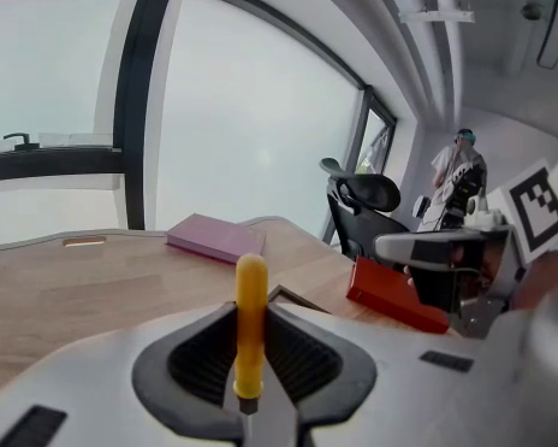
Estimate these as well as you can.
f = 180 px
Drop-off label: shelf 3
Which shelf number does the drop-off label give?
The label says shelf 3.

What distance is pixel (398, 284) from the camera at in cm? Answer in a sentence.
Pixel (398, 284) sits 41.9 centimeters from the camera.

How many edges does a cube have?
Twelve edges.

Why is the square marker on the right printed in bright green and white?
It isn't green; it's black and white.

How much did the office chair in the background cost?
I can't tell from the photo.

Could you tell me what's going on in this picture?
A dark gripper holds a slim tool with a yellow handle above a table, with flat pink and red objects, an office chair, a person and large windows beyond.

